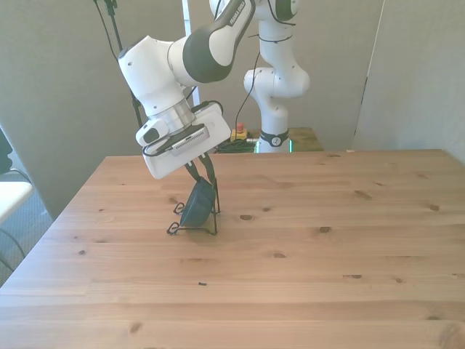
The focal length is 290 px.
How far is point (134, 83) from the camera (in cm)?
53.2
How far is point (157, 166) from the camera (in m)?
0.61
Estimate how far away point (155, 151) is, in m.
0.60
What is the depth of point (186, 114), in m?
0.58
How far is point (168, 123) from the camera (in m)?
0.56
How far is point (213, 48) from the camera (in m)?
0.51
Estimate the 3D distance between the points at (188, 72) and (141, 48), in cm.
9.2
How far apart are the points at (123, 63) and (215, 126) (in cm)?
21.7
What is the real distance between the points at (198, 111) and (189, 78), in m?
0.08
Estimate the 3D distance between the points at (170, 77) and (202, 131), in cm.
12.9
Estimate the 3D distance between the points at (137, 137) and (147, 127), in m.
0.03
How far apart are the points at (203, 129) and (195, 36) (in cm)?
18.8
